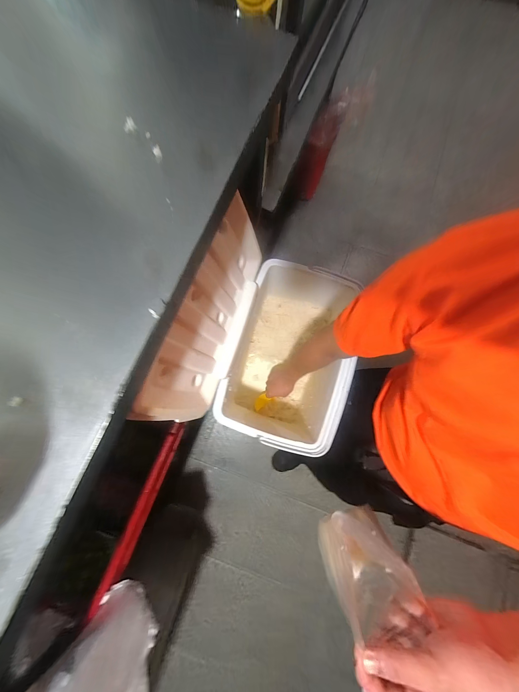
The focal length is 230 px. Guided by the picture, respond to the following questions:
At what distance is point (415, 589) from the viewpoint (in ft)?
0.83

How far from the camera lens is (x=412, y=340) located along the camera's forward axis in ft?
0.87

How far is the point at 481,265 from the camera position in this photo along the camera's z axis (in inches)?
7.29

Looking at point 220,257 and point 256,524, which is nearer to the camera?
point 220,257

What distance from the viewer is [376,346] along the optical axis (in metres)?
0.33

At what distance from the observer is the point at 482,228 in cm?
19.1

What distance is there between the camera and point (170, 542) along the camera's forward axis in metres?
1.22

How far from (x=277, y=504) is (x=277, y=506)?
0.01m

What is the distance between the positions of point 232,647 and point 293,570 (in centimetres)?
49.5

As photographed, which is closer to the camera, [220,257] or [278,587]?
[220,257]

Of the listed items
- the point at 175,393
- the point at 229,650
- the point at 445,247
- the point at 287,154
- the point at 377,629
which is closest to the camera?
the point at 445,247

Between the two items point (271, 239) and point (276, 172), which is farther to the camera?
point (271, 239)

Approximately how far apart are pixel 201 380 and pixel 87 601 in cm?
63.9

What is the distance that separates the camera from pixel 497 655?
0.660 feet

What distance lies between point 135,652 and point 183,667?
4.083 ft

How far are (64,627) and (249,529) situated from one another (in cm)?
94.2

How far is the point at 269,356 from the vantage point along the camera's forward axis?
890 mm

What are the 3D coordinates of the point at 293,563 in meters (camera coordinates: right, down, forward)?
(0.193, 1.234, 1.292)

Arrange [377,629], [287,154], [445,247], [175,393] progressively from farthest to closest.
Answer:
[287,154]
[175,393]
[377,629]
[445,247]

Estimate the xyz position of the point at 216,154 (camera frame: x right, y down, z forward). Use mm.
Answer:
(-115, -519, 617)

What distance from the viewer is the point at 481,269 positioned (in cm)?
18.5

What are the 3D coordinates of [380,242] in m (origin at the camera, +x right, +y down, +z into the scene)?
(0.970, -0.830, 1.830)

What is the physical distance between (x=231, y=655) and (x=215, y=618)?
0.21 metres
